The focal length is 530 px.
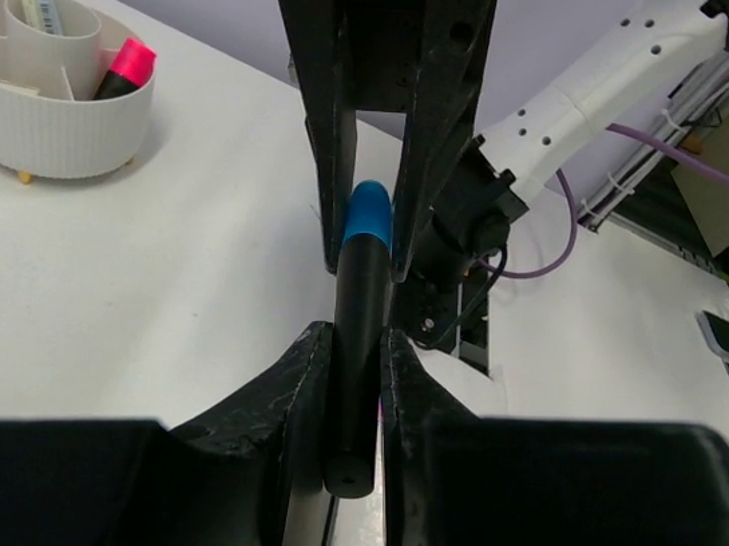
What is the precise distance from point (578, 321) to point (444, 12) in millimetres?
549

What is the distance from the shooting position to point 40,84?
401 mm

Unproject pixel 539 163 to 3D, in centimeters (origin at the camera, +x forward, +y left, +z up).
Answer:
(43.1, -14.5, 9.0)

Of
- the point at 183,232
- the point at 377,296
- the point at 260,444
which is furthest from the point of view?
the point at 183,232

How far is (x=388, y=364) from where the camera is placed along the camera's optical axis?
0.110 m

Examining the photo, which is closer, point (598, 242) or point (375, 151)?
point (375, 151)

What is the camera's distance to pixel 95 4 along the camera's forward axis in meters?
0.644

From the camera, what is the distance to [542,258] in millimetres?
683

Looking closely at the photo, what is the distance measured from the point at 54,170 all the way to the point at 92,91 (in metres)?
0.071

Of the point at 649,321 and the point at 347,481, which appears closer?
the point at 347,481

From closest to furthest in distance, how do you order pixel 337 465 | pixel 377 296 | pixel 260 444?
pixel 260 444, pixel 337 465, pixel 377 296

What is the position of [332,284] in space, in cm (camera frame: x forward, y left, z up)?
(50.1, 3.0, -1.1)

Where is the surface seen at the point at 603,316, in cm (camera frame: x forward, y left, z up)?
(65.7, -30.5, -5.5)

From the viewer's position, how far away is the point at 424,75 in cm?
15.9

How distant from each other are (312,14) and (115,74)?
346 millimetres

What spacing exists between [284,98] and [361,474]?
0.636m

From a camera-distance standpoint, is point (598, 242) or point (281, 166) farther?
point (598, 242)

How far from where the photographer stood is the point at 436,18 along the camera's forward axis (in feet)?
0.498

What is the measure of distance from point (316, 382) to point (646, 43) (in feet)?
1.349

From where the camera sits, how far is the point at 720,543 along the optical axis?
2.9cm

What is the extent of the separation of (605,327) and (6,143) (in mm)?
642

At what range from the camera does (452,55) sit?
0.511 ft

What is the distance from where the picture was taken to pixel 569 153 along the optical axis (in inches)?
17.16
